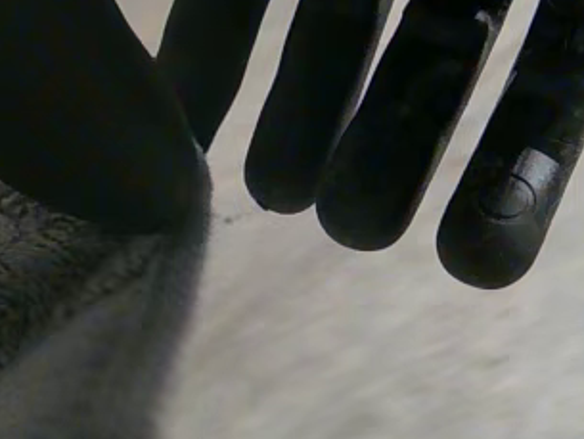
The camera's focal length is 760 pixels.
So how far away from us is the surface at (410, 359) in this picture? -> That's 23.7 inches.
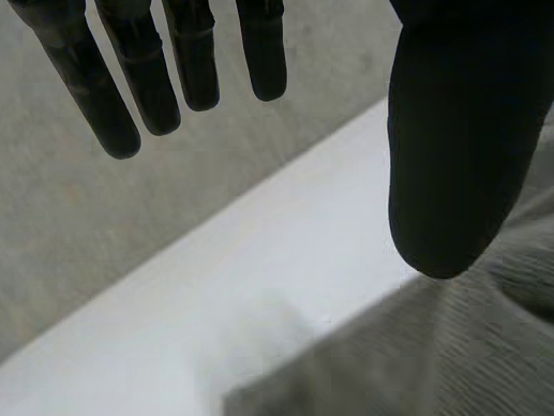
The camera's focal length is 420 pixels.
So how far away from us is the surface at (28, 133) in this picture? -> That's 21.7 inches.
